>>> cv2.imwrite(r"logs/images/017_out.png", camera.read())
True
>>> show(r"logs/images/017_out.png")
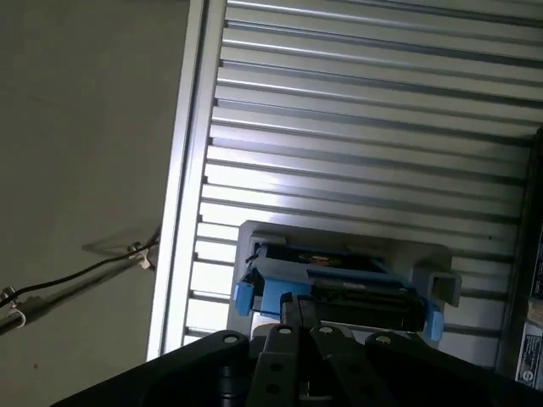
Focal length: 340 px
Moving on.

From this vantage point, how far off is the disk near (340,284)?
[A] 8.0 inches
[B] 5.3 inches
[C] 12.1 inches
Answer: A
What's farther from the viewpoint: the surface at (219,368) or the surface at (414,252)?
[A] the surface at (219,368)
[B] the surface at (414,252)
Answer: B
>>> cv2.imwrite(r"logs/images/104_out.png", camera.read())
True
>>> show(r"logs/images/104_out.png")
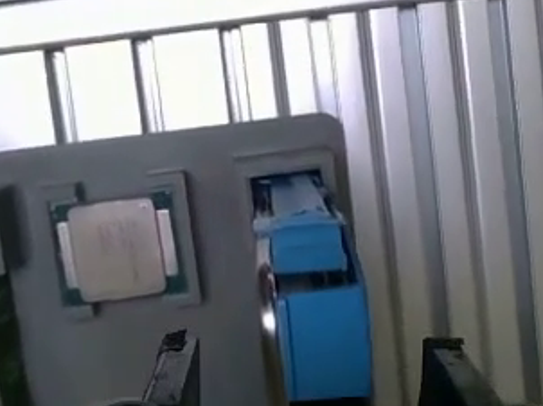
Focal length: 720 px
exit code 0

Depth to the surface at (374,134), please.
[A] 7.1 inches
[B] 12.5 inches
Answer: B
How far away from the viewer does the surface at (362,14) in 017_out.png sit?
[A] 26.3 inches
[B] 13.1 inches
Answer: B
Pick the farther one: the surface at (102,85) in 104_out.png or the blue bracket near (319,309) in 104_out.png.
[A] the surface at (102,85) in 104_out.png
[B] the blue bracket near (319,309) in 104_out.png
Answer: A
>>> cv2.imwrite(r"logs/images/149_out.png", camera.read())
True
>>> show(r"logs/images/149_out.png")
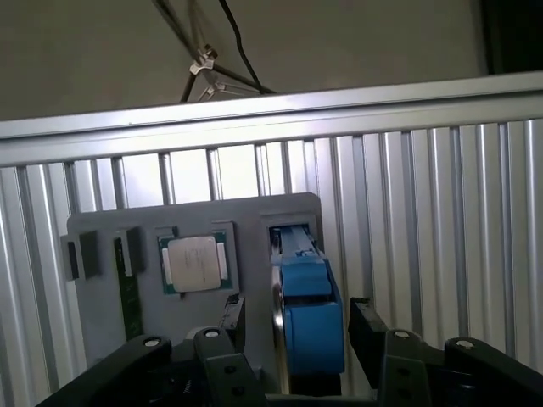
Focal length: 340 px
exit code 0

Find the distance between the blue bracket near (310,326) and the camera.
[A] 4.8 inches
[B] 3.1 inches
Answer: A
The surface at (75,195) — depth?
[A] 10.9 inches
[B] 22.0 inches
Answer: A
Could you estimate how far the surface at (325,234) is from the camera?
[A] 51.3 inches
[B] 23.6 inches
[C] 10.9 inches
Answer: C
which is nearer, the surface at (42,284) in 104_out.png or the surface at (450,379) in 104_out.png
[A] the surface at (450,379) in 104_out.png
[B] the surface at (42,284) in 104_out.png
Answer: A
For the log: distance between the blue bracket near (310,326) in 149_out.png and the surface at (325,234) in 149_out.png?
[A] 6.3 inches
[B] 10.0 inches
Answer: A
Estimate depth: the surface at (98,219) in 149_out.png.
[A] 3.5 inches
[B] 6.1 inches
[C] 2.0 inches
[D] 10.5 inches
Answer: D
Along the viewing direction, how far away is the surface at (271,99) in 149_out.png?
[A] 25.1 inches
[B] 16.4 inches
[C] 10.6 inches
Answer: C
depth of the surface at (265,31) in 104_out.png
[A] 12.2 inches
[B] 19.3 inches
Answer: A
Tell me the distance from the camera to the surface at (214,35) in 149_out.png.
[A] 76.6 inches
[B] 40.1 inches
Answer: B
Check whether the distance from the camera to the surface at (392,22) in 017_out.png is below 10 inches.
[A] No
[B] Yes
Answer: A
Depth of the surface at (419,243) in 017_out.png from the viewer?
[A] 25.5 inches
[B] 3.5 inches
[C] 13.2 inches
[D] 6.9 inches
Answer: C
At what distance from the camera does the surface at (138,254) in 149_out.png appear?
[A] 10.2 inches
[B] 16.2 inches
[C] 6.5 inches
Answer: A
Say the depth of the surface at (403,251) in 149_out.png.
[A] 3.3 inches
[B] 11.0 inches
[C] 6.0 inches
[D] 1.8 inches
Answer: B
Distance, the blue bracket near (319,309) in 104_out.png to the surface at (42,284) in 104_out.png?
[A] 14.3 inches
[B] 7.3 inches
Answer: B
